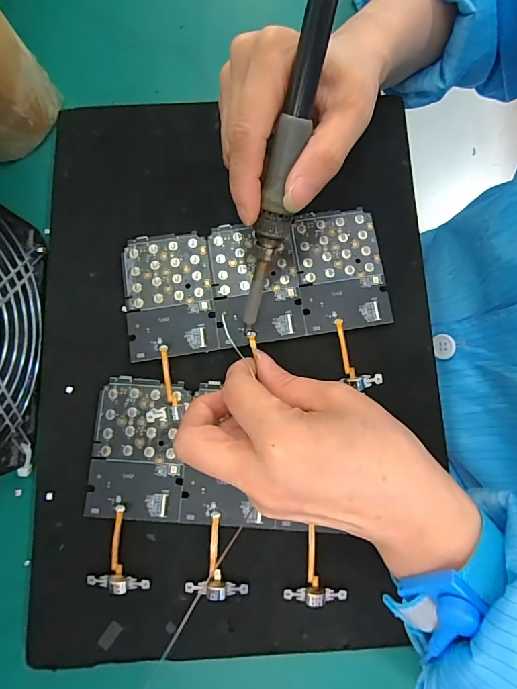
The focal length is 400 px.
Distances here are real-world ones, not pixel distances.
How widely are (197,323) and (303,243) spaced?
3.39 inches

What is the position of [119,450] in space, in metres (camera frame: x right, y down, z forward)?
(-0.083, 0.062, 0.248)

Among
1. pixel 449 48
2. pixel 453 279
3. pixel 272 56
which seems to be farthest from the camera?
pixel 453 279

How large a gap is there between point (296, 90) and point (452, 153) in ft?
3.469

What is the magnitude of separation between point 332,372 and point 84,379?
156mm

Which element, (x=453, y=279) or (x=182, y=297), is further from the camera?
(x=453, y=279)

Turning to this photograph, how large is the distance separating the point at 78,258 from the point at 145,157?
8.3 centimetres

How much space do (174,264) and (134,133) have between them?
101mm

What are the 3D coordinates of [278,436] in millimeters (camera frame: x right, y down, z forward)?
(9, 38, 175)

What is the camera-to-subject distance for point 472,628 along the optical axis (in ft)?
0.571

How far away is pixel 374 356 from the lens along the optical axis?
0.255 m

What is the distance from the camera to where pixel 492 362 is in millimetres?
284

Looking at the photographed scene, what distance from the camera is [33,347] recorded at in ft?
0.806

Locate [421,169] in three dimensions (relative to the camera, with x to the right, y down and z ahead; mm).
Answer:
(459, -494, 1060)

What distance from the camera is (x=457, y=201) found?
3.478ft

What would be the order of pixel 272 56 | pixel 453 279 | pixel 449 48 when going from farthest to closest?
pixel 453 279 > pixel 449 48 > pixel 272 56

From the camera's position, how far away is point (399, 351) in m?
0.257

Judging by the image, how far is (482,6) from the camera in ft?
0.731

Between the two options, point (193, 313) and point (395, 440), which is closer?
point (395, 440)

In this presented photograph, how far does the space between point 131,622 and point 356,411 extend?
178mm

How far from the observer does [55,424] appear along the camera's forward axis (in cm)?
25.4

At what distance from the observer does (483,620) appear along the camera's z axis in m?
0.173

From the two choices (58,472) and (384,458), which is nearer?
(384,458)
